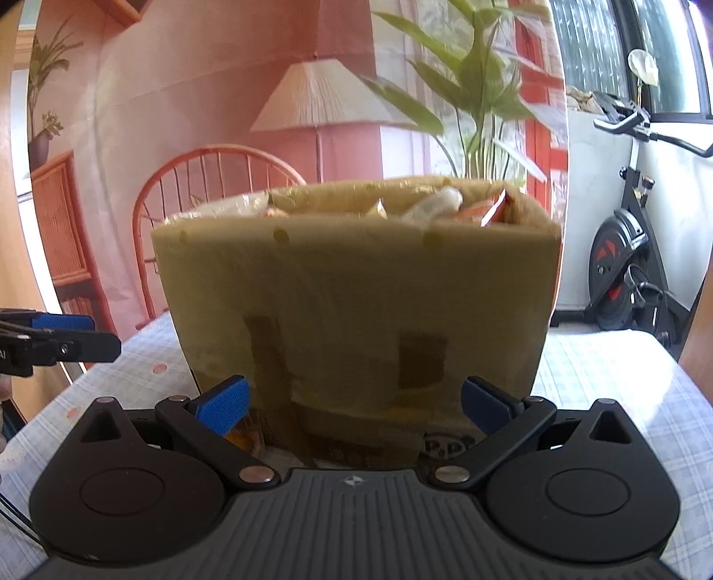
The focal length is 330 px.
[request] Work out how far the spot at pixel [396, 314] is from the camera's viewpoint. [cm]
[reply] 18.4
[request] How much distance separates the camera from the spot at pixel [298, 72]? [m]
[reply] 0.462
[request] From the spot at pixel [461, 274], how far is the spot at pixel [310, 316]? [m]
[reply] 0.095
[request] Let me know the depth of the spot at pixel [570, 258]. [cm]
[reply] 134.1
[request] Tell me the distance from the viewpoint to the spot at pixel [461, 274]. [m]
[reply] 0.162
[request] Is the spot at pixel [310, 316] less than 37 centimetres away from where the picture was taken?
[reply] Yes
